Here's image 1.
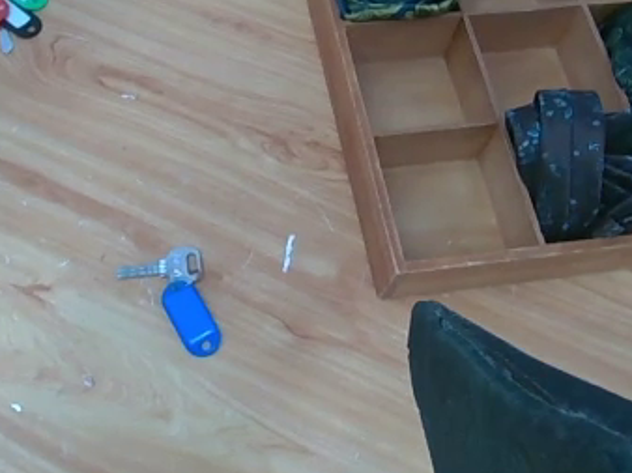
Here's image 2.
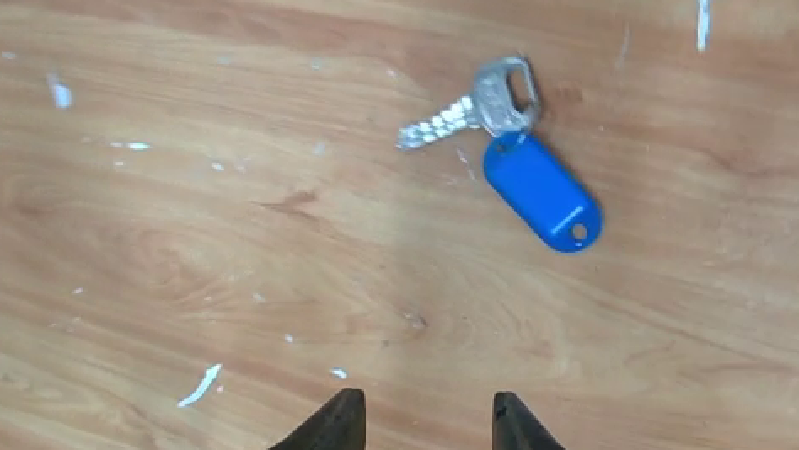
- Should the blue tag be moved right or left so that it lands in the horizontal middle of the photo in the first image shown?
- right
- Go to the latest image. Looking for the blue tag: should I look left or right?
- right
